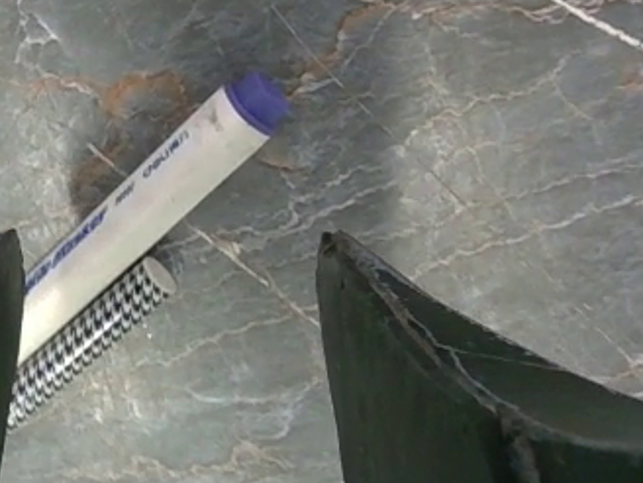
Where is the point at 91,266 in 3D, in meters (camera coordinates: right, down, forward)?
(-0.046, 0.005, 0.164)

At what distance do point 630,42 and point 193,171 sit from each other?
0.275 ft

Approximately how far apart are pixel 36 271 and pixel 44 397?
0.027m

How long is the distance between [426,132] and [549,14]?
0.031 meters

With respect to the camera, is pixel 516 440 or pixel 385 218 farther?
pixel 385 218

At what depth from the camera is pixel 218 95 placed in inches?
6.16

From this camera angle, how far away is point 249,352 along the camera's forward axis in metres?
0.181

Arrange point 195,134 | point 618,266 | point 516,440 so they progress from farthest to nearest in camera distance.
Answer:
point 618,266 > point 195,134 > point 516,440

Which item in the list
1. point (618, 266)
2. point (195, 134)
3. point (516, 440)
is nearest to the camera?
point (516, 440)

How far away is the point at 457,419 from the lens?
8.1 centimetres

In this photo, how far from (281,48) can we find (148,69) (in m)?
0.026

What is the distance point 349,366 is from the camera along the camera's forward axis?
0.127 meters

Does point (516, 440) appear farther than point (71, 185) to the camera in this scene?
No

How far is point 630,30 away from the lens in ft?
0.534

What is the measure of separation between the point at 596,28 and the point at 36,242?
11.7 cm

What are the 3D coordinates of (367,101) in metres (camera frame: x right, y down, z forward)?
(0.008, -0.027, 0.165)

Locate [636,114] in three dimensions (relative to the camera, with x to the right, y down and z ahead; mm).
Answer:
(58, -24, 168)

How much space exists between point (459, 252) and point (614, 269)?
0.030 metres

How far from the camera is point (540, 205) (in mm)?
173

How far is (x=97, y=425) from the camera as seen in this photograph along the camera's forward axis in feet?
0.611

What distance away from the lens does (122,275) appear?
0.170 meters

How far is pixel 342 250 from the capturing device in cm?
13.6
